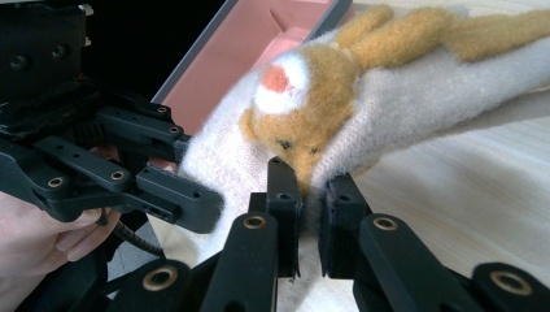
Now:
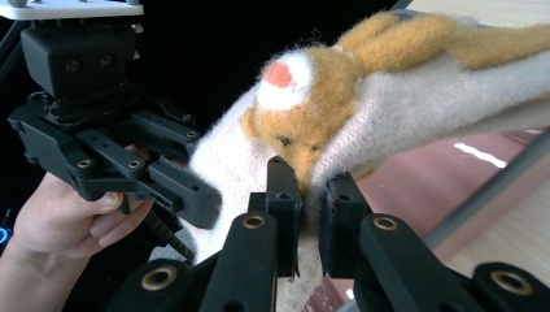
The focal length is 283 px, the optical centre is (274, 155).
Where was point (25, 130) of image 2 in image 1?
moved
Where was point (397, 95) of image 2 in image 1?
moved
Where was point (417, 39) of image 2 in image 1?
moved
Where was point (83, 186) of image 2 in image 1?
moved
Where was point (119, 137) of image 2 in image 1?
moved
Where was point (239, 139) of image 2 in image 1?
moved
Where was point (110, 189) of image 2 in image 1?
moved
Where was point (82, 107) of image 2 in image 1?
moved
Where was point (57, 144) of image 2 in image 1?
moved
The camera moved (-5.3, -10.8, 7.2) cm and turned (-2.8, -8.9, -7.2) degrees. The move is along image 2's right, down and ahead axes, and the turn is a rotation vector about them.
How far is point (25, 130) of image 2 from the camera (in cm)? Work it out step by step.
In image 1: it moved, so can't triangulate
Estimated depth: about 15.6 cm
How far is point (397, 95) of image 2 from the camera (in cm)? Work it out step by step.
In image 1: it moved, so can't triangulate
Estimated depth: about 8.7 cm
